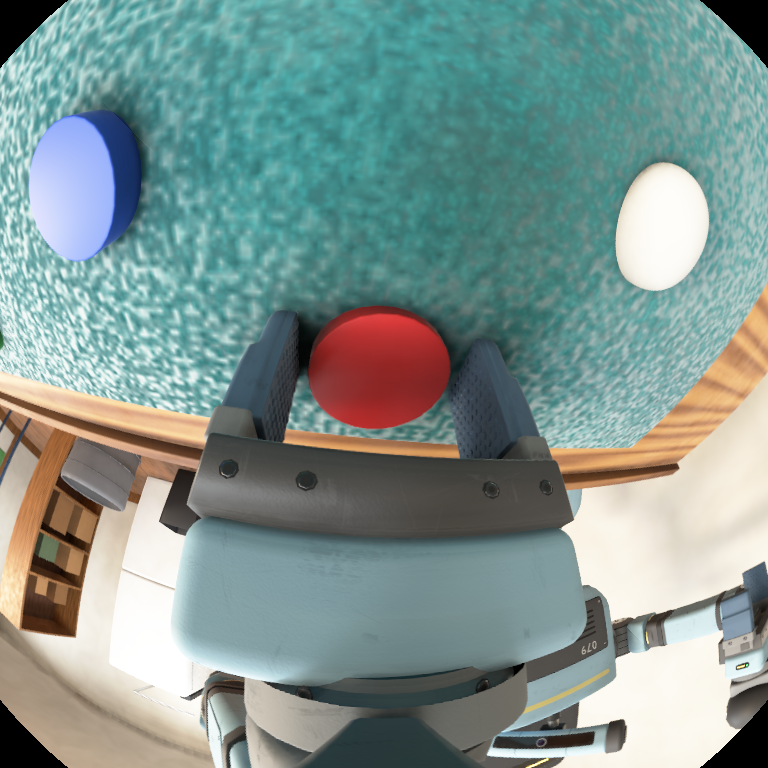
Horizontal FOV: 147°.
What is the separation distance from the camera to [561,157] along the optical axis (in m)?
0.065

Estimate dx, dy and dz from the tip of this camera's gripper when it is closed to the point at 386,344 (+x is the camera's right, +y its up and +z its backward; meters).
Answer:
(0.002, 0.003, 0.017)

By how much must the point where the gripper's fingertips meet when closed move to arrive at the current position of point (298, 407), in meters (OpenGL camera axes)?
(-0.045, -0.024, -0.026)

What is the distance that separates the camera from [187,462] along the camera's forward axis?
211 millimetres

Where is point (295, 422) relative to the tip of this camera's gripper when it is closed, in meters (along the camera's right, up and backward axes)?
(-0.050, -0.034, -0.036)

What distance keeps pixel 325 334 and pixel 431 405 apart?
0.058 m

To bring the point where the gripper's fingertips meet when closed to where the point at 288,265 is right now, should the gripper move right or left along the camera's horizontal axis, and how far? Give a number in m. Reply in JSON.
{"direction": "left", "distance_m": 0.033}

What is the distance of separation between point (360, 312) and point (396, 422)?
0.187ft

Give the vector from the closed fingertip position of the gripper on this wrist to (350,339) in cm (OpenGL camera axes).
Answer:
(-1.2, 0.5, 2.0)

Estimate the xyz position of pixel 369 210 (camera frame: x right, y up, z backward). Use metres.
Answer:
(-0.005, 0.055, -0.084)

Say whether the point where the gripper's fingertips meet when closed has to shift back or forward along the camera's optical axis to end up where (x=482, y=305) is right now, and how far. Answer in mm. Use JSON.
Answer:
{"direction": "back", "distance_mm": 20}

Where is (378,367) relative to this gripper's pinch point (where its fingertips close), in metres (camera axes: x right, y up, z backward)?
(-0.001, -0.005, 0.011)

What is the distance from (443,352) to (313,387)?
0.182 ft

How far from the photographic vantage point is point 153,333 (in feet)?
0.377

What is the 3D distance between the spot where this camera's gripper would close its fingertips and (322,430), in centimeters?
6.7

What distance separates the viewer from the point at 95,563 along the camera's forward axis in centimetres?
190.4

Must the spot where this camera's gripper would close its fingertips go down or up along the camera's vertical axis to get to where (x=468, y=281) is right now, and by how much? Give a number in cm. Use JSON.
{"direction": "up", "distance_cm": 2.6}

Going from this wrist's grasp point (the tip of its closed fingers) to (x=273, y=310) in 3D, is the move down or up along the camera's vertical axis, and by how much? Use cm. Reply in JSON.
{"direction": "up", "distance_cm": 1.8}

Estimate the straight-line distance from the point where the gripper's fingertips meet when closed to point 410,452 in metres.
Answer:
0.105

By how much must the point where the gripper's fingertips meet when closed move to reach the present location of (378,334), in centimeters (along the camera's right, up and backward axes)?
(-0.1, 0.7, 2.0)
